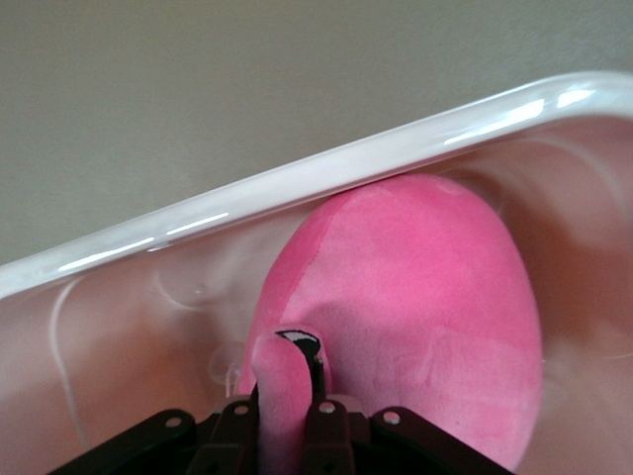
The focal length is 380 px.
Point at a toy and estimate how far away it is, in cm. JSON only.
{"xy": [425, 298], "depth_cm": 15.8}
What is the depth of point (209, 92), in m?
0.267
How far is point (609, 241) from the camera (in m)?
0.235
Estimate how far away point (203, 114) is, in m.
0.271
